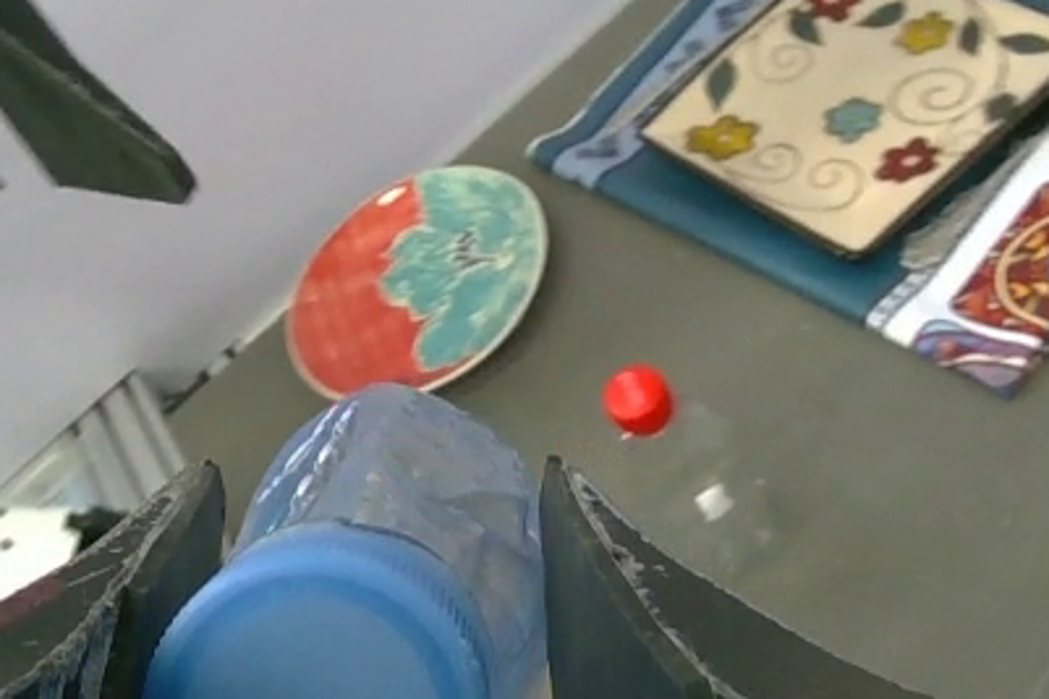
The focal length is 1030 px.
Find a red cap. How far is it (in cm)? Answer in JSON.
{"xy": [636, 391], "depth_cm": 45.7}
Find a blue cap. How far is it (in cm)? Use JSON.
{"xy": [317, 684], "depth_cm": 9.4}
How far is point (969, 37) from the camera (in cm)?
66.2
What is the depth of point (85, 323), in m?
0.861
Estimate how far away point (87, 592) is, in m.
0.095
